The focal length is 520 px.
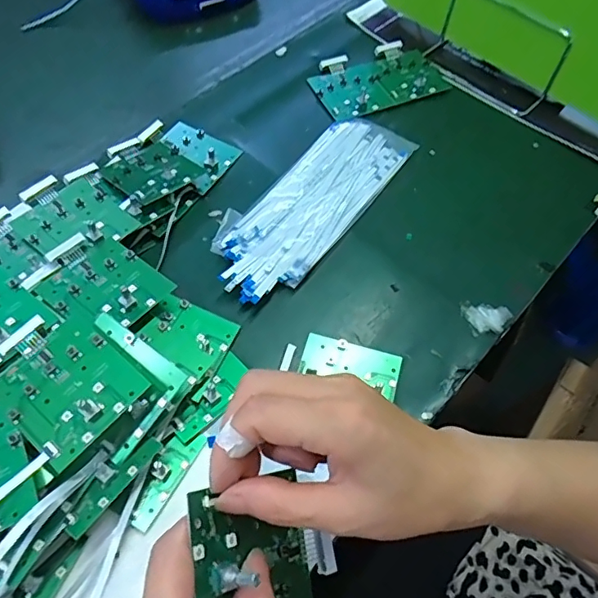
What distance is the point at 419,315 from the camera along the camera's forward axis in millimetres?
457

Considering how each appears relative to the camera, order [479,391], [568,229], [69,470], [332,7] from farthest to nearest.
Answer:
1. [479,391]
2. [332,7]
3. [568,229]
4. [69,470]

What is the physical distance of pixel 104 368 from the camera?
0.352 m

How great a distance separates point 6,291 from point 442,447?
0.342 metres

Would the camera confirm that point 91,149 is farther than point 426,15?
No

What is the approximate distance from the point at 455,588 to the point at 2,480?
13.22 inches

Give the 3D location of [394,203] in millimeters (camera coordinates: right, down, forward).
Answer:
(98, -98, 532)

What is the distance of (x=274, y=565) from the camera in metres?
0.257

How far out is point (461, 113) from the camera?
2.028ft

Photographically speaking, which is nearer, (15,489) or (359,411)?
(359,411)

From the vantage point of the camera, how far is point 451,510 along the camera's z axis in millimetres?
226

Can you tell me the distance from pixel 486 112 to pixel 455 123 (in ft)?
0.147

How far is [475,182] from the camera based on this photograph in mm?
551

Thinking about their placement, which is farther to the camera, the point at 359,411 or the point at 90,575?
the point at 90,575

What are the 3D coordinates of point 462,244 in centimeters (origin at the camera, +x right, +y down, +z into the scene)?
(15.8, -5.3, 50.3)

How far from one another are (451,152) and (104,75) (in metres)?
0.422

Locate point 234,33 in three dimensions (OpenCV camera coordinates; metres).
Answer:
(-0.086, -0.359, 0.701)

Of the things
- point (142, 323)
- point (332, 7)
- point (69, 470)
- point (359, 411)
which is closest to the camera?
point (359, 411)

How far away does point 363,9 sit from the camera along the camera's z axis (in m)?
0.711

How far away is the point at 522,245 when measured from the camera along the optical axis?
50.2 cm

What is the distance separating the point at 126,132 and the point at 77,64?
14.9 cm

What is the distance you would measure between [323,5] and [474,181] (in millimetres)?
372

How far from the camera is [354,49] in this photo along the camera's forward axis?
659mm
